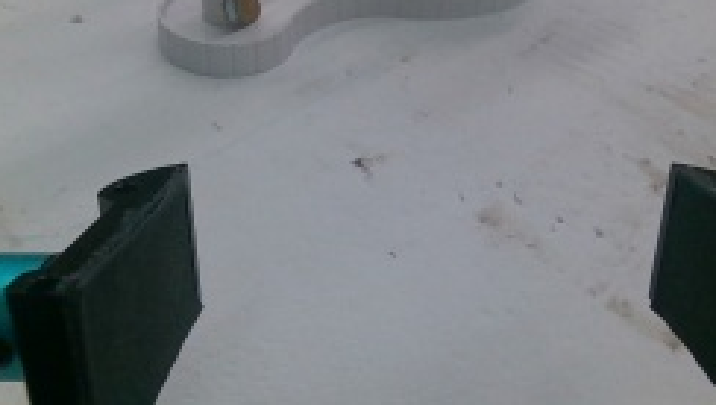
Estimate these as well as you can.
[INFO] farthest of point (x=353, y=51) and point (x=268, y=353): Point (x=353, y=51).
[INFO] point (x=212, y=274)-point (x=494, y=83) closer to camera: Point (x=212, y=274).
[INFO] 3D distance between point (x=268, y=353) and point (x=353, y=51): 16 cm.
[INFO] further back: point (x=380, y=33) or point (x=309, y=192): Point (x=380, y=33).
